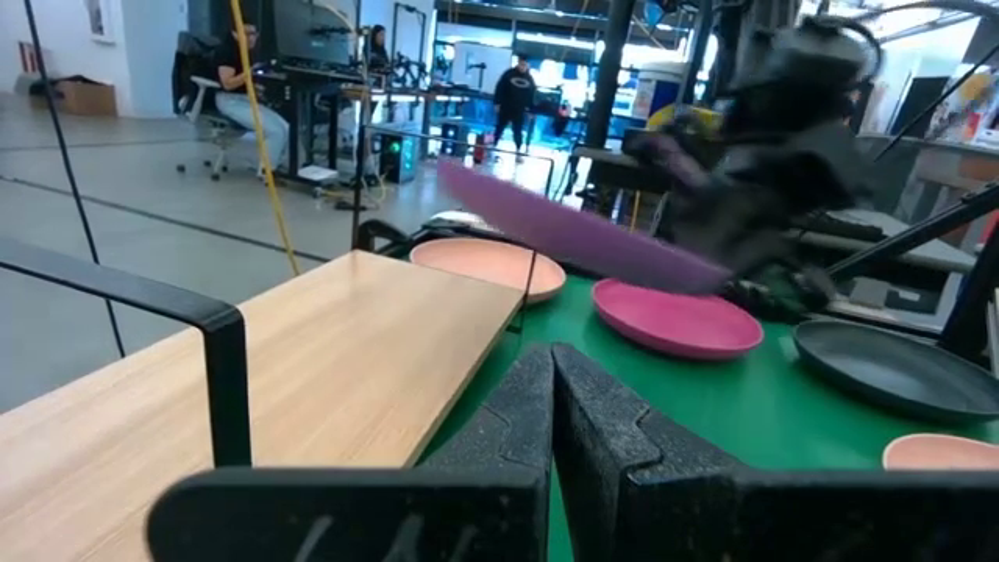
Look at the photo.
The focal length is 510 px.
Aligning the TCP with the shelf board at pixel (312, 359) requires a shift to the left.
The along-axis distance from the fingertips to the shelf board at pixel (312, 359) works out to 205 millimetres.
